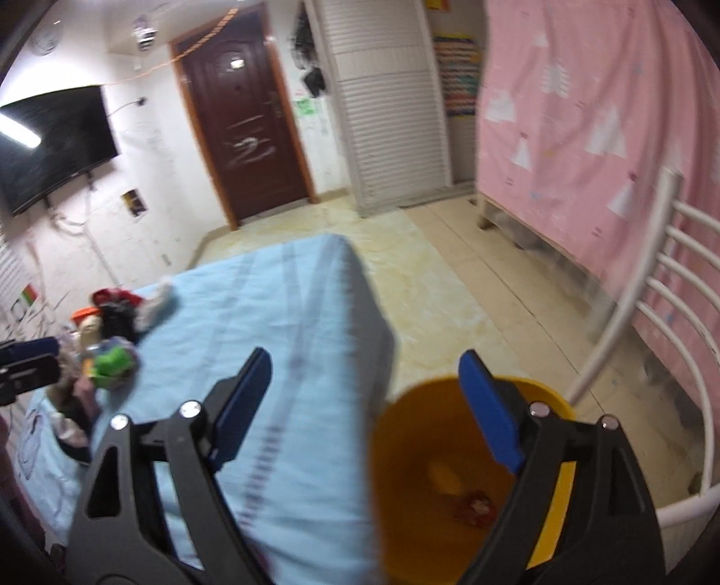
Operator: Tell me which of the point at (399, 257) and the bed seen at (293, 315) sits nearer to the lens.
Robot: the bed seen at (293, 315)
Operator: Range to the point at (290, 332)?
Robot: 8.0 in
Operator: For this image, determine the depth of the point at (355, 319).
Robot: 8.7 in
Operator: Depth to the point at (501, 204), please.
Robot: 51.5 in
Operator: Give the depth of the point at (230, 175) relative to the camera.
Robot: 86.6 in
